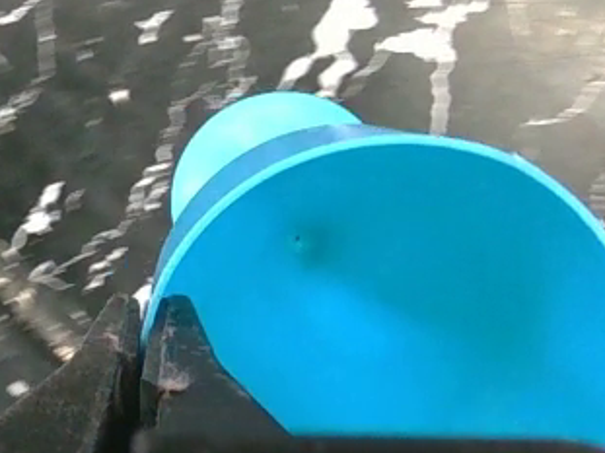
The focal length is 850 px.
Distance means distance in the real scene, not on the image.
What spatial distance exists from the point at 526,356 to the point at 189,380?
8.9 centimetres

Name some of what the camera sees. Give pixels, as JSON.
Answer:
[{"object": "blue wine glass", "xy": [417, 304]}]

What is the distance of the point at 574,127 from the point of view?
33.5 centimetres

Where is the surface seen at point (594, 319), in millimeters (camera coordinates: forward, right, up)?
(148, 48, -16)

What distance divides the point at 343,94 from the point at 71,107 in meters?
0.127

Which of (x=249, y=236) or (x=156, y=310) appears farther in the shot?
(x=249, y=236)

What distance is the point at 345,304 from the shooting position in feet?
0.683

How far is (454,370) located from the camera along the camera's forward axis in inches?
7.33

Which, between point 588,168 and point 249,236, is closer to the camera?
point 249,236

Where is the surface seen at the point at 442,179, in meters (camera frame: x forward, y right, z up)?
(0.161, 0.025, 0.009)

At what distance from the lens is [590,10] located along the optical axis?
32.9cm

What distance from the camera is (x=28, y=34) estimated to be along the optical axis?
38.3 centimetres

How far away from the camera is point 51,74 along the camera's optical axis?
1.255 feet

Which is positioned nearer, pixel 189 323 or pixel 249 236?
pixel 189 323

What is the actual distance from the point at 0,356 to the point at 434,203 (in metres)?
0.303

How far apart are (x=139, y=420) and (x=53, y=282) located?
320 mm

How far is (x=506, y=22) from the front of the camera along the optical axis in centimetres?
33.6

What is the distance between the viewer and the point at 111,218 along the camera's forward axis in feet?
1.257
